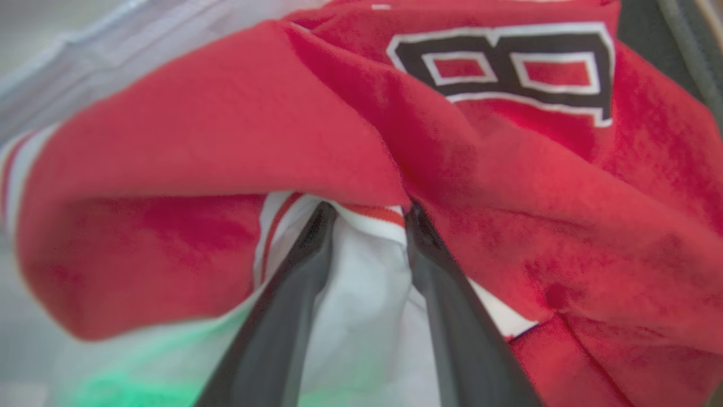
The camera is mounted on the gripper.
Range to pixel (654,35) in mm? 160 mm
